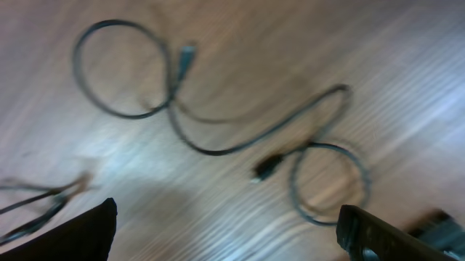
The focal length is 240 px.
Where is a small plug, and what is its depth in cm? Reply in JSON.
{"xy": [265, 167], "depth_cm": 31.4}
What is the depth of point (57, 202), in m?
0.370
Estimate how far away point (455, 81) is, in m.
0.261
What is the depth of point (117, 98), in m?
0.315
